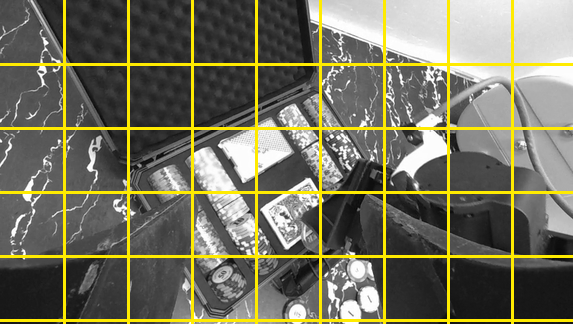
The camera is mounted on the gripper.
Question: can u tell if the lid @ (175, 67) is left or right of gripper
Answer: left

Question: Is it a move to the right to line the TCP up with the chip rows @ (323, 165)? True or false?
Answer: true

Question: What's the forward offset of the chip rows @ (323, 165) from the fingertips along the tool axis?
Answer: about 197 mm

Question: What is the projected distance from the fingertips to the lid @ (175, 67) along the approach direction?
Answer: about 250 mm

